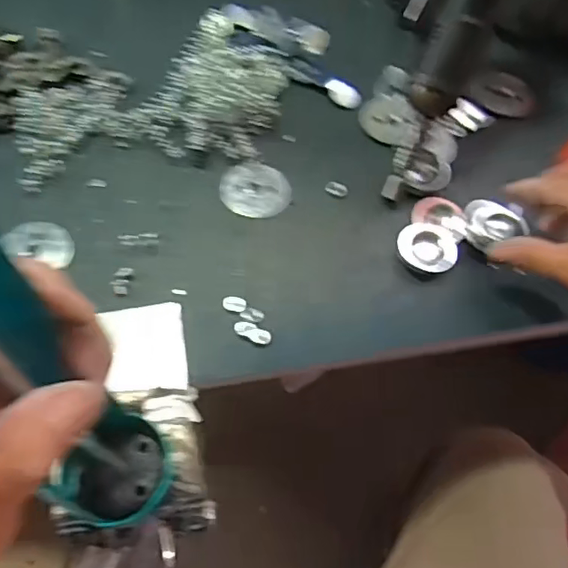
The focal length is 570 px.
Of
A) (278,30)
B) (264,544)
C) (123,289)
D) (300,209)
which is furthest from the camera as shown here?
(264,544)

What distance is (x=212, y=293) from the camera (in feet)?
1.27

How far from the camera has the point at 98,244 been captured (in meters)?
0.40

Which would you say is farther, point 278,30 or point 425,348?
point 278,30

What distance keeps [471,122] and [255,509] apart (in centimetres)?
63.5

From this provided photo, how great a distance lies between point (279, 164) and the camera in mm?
439

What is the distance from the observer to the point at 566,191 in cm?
34.8

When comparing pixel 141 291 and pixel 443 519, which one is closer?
pixel 141 291

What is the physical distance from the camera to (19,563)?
452mm

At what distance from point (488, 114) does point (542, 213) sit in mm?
118

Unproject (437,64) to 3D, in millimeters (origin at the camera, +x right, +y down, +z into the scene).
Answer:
(103, -148, 386)

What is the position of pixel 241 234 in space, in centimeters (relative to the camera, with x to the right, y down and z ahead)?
(-3.0, -3.5, 41.1)

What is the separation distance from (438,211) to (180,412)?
233 mm

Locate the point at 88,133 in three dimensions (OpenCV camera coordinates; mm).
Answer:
(-147, -113, 429)

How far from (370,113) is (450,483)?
1.091 feet

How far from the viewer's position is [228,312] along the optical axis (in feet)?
1.25

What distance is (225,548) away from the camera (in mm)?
800

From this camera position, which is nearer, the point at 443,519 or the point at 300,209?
the point at 300,209

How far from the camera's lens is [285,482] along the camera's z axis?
0.88m

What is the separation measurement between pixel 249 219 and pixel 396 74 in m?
0.18

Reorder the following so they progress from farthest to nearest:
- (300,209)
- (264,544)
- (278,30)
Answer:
(264,544) > (278,30) > (300,209)

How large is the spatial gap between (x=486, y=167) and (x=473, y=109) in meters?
0.06

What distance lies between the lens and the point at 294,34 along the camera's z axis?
19.53 inches
